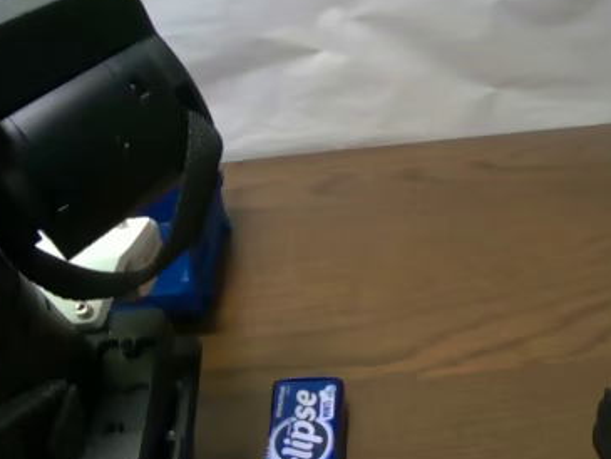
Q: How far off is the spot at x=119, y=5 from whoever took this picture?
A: roughly 150 mm
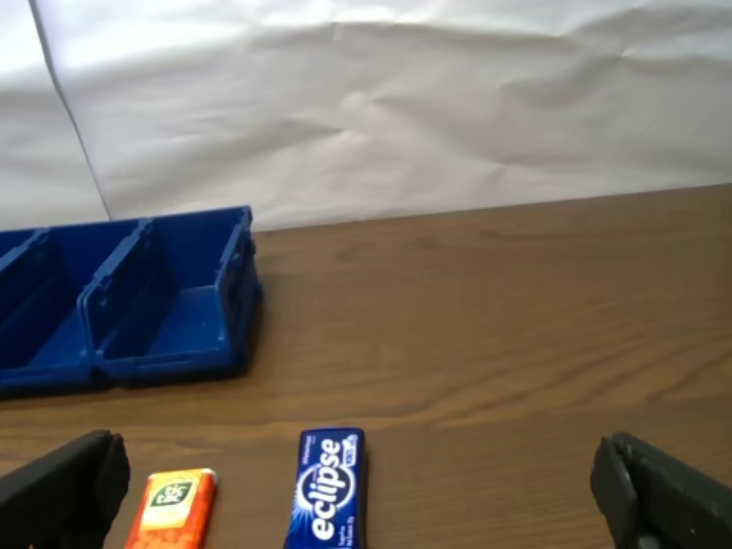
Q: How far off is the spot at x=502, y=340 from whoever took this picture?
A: roughly 400 mm
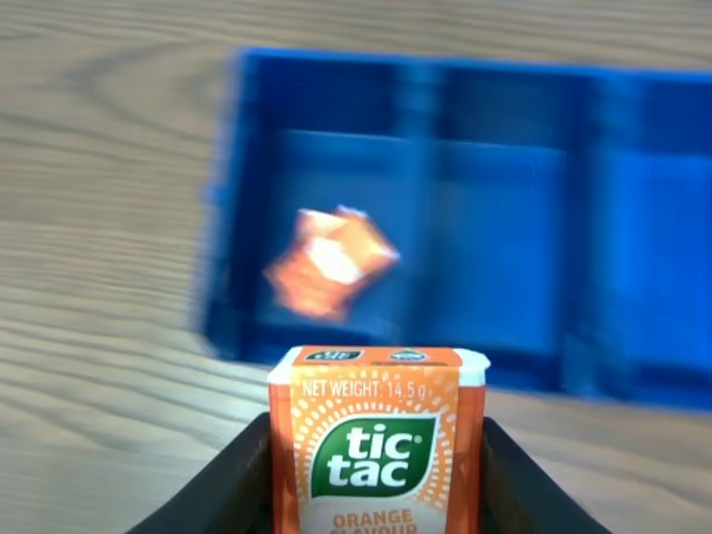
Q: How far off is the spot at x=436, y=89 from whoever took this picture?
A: roughly 261 mm
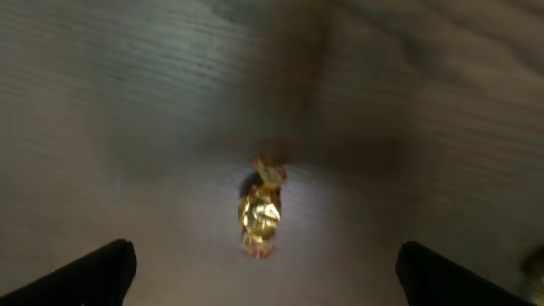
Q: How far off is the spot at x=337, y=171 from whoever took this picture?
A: roughly 140 mm
